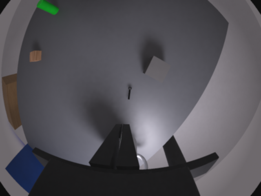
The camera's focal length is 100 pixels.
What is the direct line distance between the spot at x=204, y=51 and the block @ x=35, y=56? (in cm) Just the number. 43.1
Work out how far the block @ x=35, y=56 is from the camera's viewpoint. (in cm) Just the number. 14.9
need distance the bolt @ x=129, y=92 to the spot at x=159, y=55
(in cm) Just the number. 9.8
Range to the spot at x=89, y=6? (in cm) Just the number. 13.5
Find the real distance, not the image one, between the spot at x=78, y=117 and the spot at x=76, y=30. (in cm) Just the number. 21.5
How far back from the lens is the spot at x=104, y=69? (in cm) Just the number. 18.6
